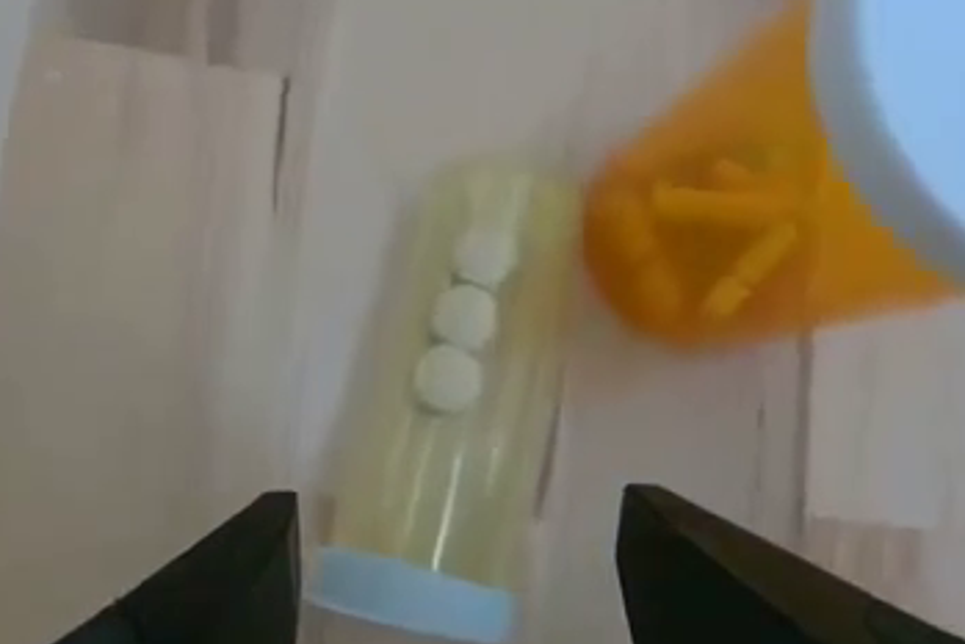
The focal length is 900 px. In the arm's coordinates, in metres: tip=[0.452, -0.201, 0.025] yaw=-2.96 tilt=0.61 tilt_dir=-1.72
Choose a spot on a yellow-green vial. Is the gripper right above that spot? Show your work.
Yellow-green vial: pixel (452, 399)
Spot straight below the gripper: (411, 538)
Gap right in the image ≈ 0.006 m
Gap up in the image ≈ 0.020 m
Image right, in the arm's axes = (cos(yaw), sin(yaw)) = (cos(-2.96), sin(-2.96)) = (-0.984, -0.181)
Image up, in the arm's axes = (-sin(yaw), cos(yaw)) = (0.181, -0.984)
Move = gap right · image right + gap up · image up = 0.006 · (-0.984, -0.181) + 0.020 · (0.181, -0.984) = (-0.002, -0.021) m
New position = tip + move = (0.452, -0.201) + (-0.002, -0.021) = (0.450, -0.222) m
Length of the move = √((-0.002)² + (-0.021)²) = 0.021 m
Lined up (within 0.02 m)? 0.021 ≥ 0.02, so no
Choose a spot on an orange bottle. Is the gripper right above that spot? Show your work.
Orange bottle: pixel (778, 222)
Spot straight below the gripper: (411, 538)
Gap right in the image ≈ 0.028 m
Gap up in the image ≈ 0.032 m
Image right, in the arm's axes = (cos(yaw), sin(yaw)) = (cos(-2.96), sin(-2.96)) = (-0.984, -0.181)
Image up, in the arm's axes = (-sin(yaw), cos(yaw)) = (0.181, -0.984)
Move = gap right · image right + gap up · image up = 0.028 · (-0.984, -0.181) + 0.032 · (0.181, -0.984) = (-0.022, -0.037) m
New position = tip + move = (0.452, -0.201) + (-0.022, -0.037) = (0.430, -0.238) m
Length of the move = √((-0.022)² + (-0.037)²) = 0.043 m
Lined up (within 0.02 m)? 0.043 ≥ 0.02, so no
